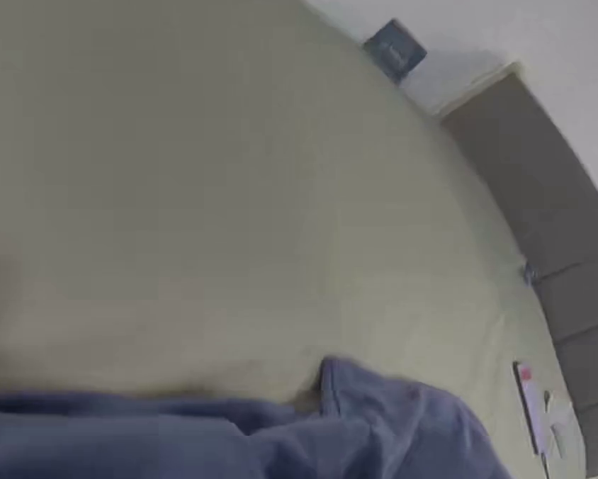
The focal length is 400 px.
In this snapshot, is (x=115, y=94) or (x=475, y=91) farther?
(x=475, y=91)

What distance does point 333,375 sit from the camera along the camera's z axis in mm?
244

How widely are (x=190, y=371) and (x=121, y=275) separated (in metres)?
0.056

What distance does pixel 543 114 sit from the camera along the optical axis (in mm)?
1007

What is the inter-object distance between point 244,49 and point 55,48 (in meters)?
0.236

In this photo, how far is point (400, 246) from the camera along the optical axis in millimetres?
436

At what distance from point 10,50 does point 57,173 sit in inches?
4.15

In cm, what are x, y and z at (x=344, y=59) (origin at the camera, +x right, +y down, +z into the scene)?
(8.5, -35.1, 73.9)

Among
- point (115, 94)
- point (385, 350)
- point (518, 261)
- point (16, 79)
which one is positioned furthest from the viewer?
point (518, 261)

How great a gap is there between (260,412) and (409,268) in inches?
11.25

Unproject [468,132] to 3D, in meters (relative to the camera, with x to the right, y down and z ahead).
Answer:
(0.504, -0.348, 1.150)

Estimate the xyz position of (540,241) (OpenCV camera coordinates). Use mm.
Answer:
(601, -25, 899)

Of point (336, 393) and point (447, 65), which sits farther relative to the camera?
point (447, 65)

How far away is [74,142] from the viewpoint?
19.6cm

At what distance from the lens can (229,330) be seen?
0.208 metres

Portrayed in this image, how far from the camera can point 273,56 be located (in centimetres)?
47.1

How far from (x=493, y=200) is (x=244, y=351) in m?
0.993

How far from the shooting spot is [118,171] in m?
0.208

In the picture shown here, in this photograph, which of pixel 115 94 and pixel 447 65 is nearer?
pixel 115 94

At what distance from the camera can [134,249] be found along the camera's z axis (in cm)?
19.1

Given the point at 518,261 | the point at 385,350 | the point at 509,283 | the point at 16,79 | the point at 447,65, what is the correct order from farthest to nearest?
1. the point at 447,65
2. the point at 518,261
3. the point at 509,283
4. the point at 385,350
5. the point at 16,79

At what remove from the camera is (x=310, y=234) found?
0.313 metres

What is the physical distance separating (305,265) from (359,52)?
2.569ft
